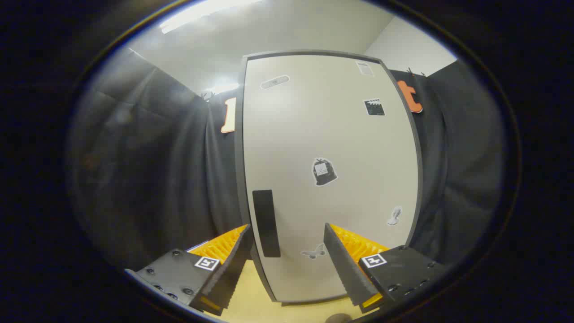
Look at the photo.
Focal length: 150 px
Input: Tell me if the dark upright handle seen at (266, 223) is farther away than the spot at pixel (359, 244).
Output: yes
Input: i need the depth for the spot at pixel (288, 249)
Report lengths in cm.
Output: Roughly 21.4 cm.
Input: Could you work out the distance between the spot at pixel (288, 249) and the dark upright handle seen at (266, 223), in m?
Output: approx 0.069 m
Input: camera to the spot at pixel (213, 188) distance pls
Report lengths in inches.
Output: I'd say 31.0 in.
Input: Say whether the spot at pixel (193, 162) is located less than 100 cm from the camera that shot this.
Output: yes
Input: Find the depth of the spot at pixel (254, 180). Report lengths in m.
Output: Roughly 0.222 m from the viewpoint.
